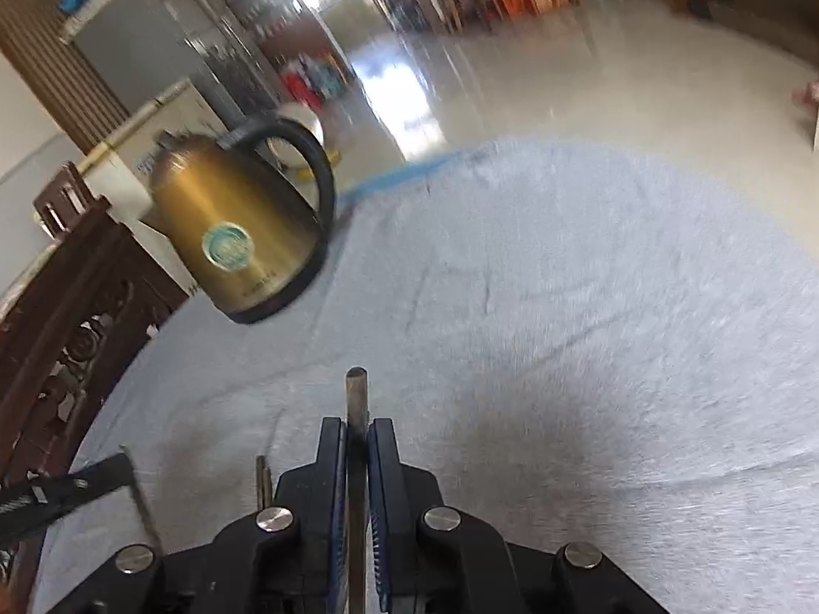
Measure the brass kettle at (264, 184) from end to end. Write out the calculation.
Physical size ≈ 20.0 cm
Opposite edges: (179, 257), (317, 140)
Apparent size = √((317 − 179)² + (257 − 140)²) = 181 px
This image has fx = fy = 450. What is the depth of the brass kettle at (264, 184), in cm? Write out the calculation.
Distance = focal length × physical size ÷ apparent size = 450 × 20.0 ÷ 181 = 49.7 cm
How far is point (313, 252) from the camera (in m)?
0.514
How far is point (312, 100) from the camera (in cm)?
365.8
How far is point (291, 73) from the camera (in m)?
3.613
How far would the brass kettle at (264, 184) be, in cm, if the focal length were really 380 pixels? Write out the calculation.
Distance = focal length × physical size ÷ apparent size = 380 × 20.0 ÷ 181 = 42.0 cm
